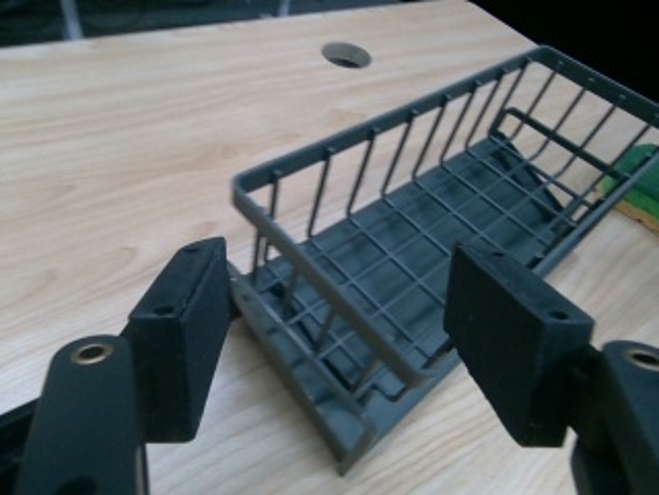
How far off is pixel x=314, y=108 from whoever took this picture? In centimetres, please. It's about 37.2 centimetres away.
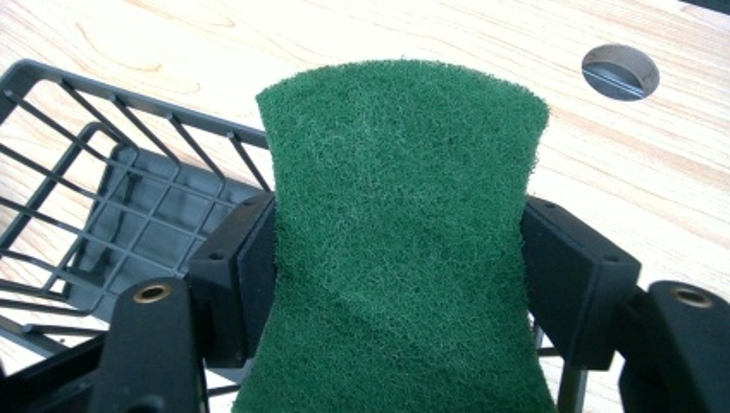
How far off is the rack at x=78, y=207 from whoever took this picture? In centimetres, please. It's about 24.4 centimetres away.
